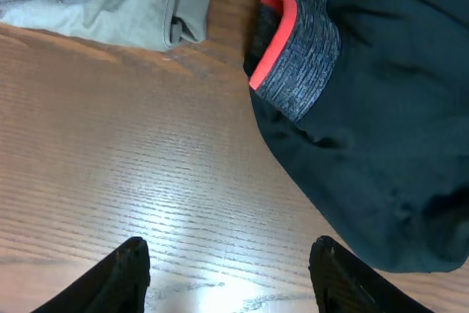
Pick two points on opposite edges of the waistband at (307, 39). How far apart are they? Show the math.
Physical size ≈ 6.6 cm
Endpoints: (258, 29), (339, 47)
Apparent size = √((339 - 258)² + (47 - 29)²) = 83 px
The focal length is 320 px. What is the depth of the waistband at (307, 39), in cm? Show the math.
Distance from the camera = focal length · physical size / apparent size = 320 · 6.6 / 83 = 25.4 cm
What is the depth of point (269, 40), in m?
0.255
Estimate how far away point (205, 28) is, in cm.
25.2
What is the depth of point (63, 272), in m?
0.288
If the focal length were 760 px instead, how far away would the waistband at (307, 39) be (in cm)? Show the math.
Distance from the camera = focal length · physical size / apparent size = 760 · 6.6 / 83 = 60.4 cm
